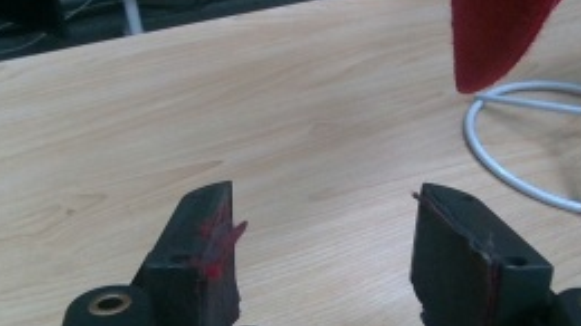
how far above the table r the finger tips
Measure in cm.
~11.5 centimetres
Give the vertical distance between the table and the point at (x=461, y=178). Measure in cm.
~0.0 centimetres
